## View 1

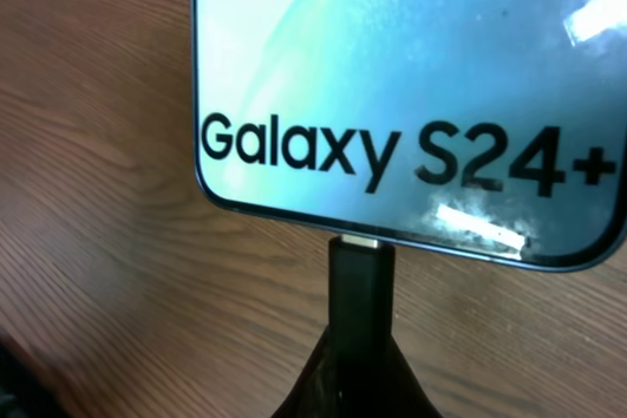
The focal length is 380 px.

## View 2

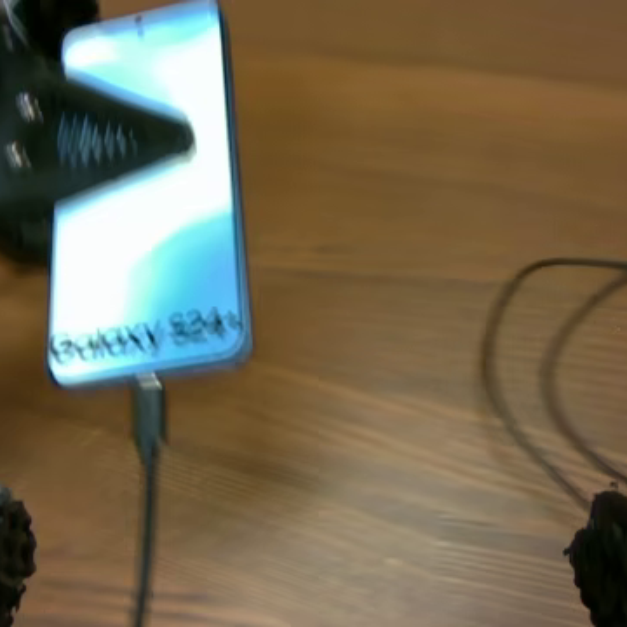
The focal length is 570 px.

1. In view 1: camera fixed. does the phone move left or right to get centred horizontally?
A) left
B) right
A) left
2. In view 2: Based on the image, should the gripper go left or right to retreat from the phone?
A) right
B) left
A) right
